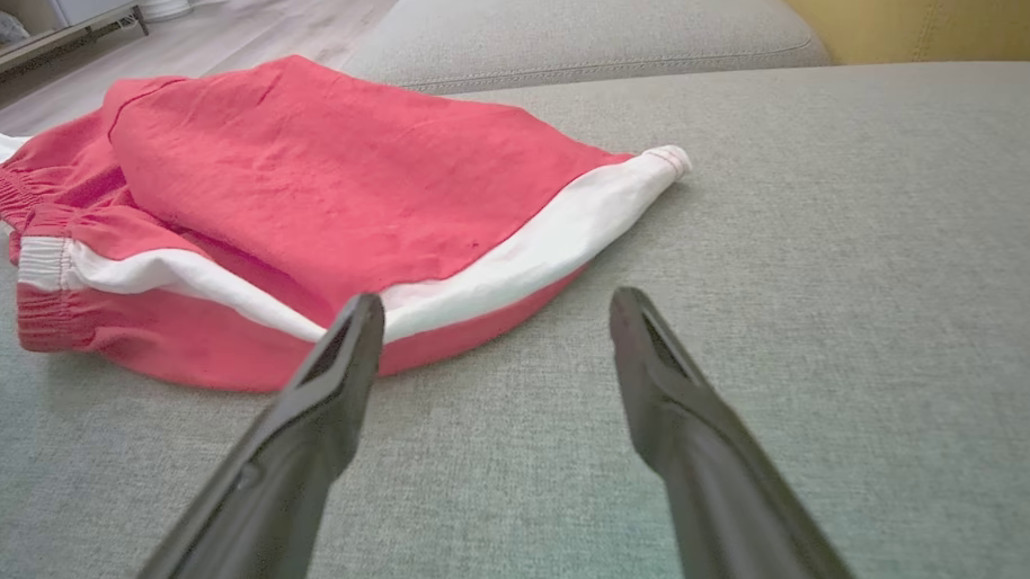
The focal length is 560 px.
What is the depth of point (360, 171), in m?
0.244
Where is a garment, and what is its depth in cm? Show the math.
Position in the image: (284, 187)
Endpoints: (16, 260), (688, 167)
Size in pixels = √((688 − 16)² + (260 − 167)²) = 678 px
True size ≈ 27.1 cm
Distance from the camera = focal length × true size ÷ size in pixels = 560 × 27.1 ÷ 678 = 22.4 cm
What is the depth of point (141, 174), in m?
0.253
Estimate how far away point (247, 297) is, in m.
0.188
